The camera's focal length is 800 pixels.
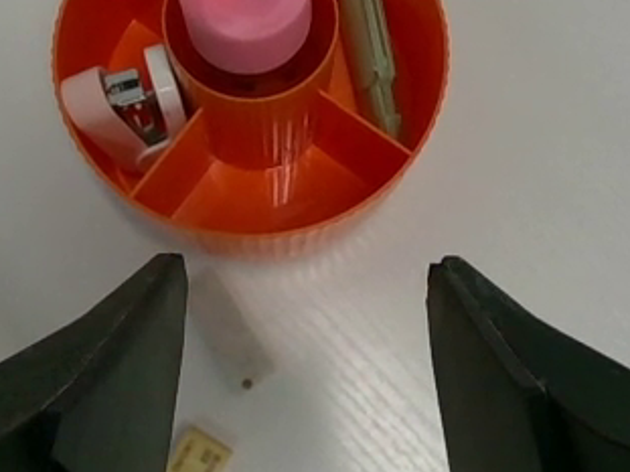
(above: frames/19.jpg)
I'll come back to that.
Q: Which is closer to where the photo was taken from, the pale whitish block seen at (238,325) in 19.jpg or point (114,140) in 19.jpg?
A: Looking at the pale whitish block seen at (238,325) in 19.jpg and point (114,140) in 19.jpg, what sits nearer the lens is point (114,140) in 19.jpg.
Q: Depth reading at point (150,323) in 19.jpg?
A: The distance between the lens and point (150,323) in 19.jpg is 115 mm.
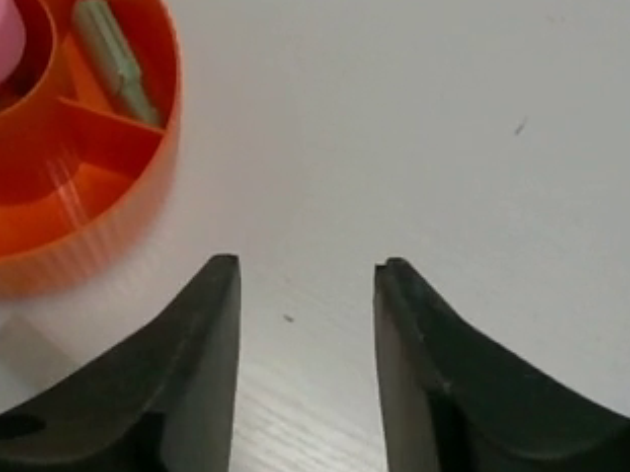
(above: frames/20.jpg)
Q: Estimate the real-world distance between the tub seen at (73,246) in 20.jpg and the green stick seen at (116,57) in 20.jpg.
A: In the real scene, the tub seen at (73,246) in 20.jpg and the green stick seen at (116,57) in 20.jpg are separated by 98 mm, point to point.
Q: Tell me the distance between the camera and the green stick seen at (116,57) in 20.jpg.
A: The green stick seen at (116,57) in 20.jpg appears at a camera distance of 344 mm.
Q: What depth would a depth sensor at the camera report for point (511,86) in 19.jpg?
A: In camera coordinates, point (511,86) in 19.jpg has a depth of 395 mm.
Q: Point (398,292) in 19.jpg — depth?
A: Point (398,292) in 19.jpg sits 375 mm from the camera.
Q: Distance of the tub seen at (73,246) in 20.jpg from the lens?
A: The tub seen at (73,246) in 20.jpg appears at a camera distance of 290 mm.
